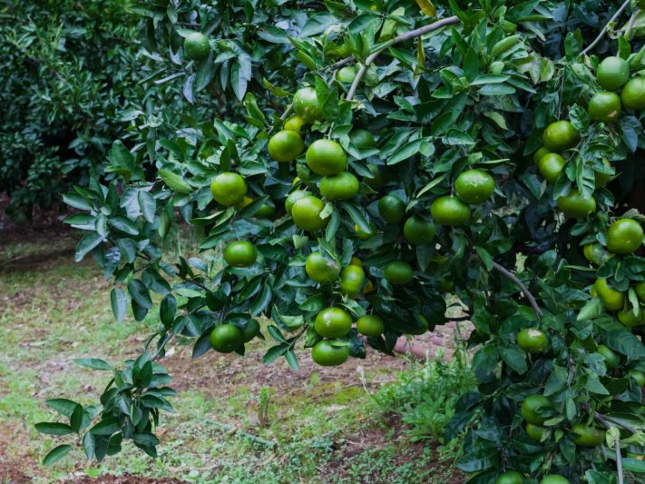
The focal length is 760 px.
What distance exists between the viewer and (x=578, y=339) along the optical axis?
169 cm

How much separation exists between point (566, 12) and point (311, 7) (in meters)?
0.78

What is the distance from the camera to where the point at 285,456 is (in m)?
3.22

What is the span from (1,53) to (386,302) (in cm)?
551

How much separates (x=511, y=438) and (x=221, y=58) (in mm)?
1229

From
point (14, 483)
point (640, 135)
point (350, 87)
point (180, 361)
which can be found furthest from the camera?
point (180, 361)

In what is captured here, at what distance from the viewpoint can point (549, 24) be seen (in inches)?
80.0

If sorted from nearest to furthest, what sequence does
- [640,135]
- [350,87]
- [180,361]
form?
[350,87] → [640,135] → [180,361]

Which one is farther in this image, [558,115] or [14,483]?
[14,483]

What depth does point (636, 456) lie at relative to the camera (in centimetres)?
174

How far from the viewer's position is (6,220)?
8.49 meters

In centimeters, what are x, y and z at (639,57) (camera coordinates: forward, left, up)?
(156, -65, 38)

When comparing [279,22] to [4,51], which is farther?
[4,51]

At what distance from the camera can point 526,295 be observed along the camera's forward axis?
177 cm

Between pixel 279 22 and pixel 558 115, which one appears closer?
pixel 558 115

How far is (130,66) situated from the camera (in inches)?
243

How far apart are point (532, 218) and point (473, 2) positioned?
74 cm

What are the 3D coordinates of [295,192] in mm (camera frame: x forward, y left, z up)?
(1531, 55, 100)

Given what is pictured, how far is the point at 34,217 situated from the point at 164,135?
6.73m

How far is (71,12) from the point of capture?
20.2ft

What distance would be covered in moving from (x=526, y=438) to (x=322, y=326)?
2.30 ft

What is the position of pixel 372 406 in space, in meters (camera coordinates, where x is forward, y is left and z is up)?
(3.54, -0.23, -0.76)

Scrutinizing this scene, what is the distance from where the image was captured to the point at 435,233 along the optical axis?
62.8 inches
